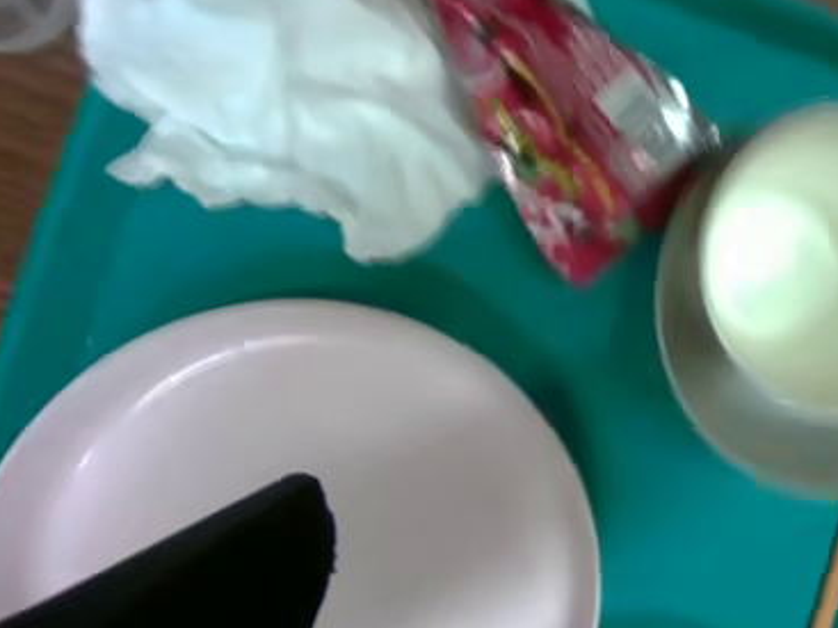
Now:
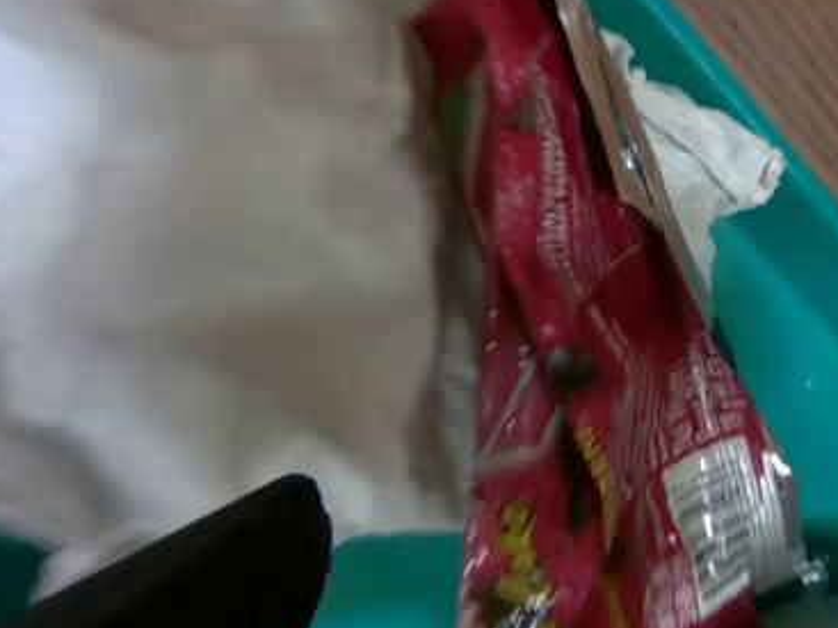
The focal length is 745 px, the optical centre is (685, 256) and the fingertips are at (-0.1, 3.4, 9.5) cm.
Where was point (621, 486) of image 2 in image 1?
[560, 96]
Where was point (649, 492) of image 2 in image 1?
[587, 106]
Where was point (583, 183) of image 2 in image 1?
out of view
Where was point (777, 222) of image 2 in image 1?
out of view
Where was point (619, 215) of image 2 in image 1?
out of view
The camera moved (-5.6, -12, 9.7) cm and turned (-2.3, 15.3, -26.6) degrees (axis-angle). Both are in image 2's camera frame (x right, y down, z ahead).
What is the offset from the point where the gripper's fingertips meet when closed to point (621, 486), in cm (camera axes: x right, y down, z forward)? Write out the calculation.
Match in image 1: (560, 96)
Lens distortion: small
Without the rotation = (560, 96) rotated by (2.3, -15.3, 26.6) degrees = (449, -37)
Shift in y = -37 - 486 = -523 px
Pixels from centre = -37 - 256 = -293 px
Depth = (focal length * move down - pixels from centre * move ahead) / shift = (745 * (-12) - (-293) * 9.7) / (-523) = (-8940 - (-2842.1)) / (-523) = -6097.9 / (-523) = 11.7 cm
Right of the camera = (x - centre x) * depth / focal length = (621 - 685) * 11.7 / 745 = -1.0 cm
Down from the camera = (y - centre y) * depth / focal length = (486 - 256) * 11.7 / 745 = 3.6 cm
Offset = (right, down, depth) - fingertips = (-1.0, 3.6, 11.7) - (-0.1, 3.4, 9.5) = (-0.9, 0.2, 2.2) cm
If I closed now, would that point be between the fingertips? no
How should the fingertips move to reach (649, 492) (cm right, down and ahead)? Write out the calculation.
Match in image 1: (587, 106)
Lens distortion: small
Without the rotation = (587, 106) rotated by (2.3, -15.3, 26.6) degrees = (471, -12)
Shift in y = -12 - 492 = -504 px
Pixels from centre = -12 - 256 = -268 px
Depth = (focal length * move down - pixels from centre * move ahead) / shift = (745 * (-12) - (-268) * 9.7) / (-504) = (-8940 - (-2599.6)) / (-504) = -6340.4 / (-504) = 12.6 cm
Right of the camera = (x - centre x) * depth / focal length = (649 - 685) * 12.6 / 745 = -0.6 cm
Down from the camera = (y - centre y) * depth / focal length = (492 - 256) * 12.6 / 745 = 4.0 cm
Offset = (right, down, depth) - fingertips = (-0.6, 4.0, 12.6) - (-0.1, 3.4, 9.5) = (-0.5, 0.6, 3.1) cm
If I closed now, would that point be between the fingertips? no
